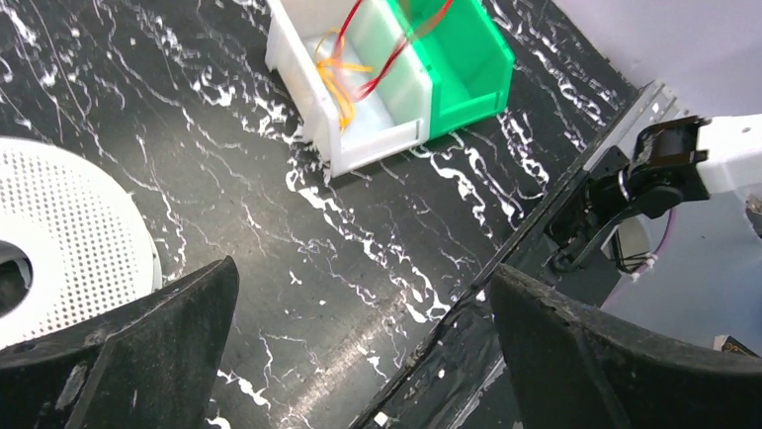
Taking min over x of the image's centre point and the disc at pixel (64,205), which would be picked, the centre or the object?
the object
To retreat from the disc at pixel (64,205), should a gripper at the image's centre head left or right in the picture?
right
